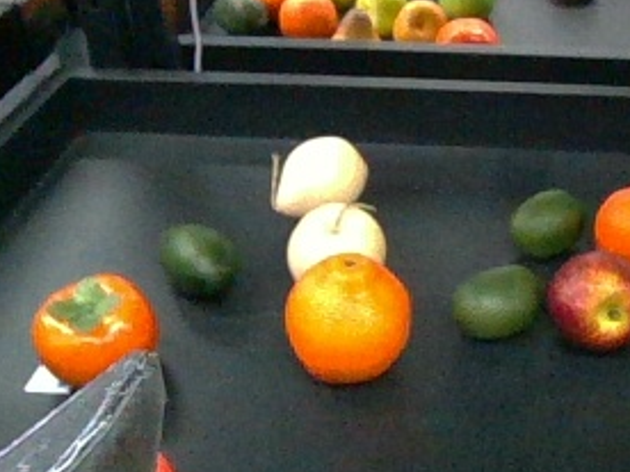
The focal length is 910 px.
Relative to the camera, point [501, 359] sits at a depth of 72.1 cm.
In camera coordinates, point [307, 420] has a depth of 69.4 cm.
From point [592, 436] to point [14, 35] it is 76.2 cm.
